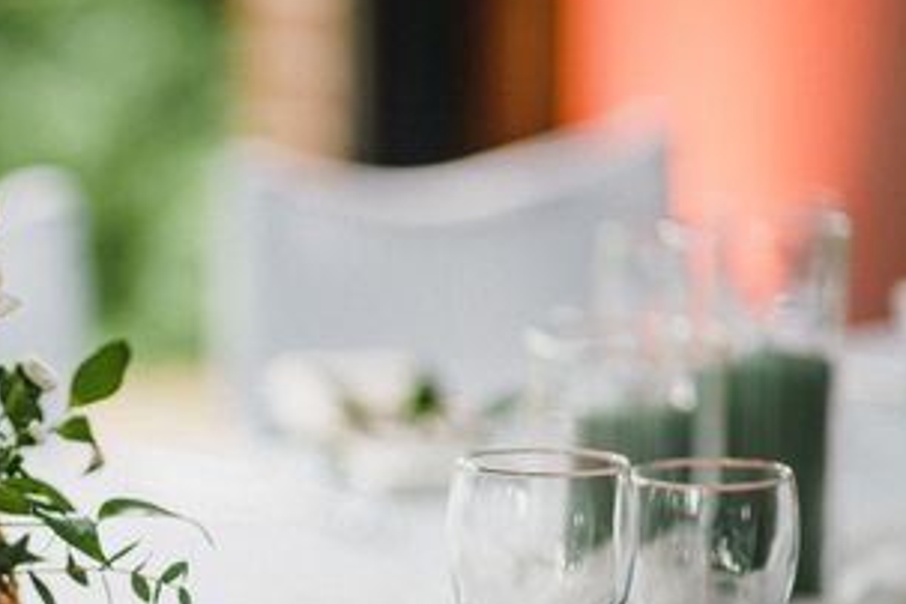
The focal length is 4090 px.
(1) Estimate the distance between the camera and the white chair cover near x=417, y=249.
Solution: 10.8 ft
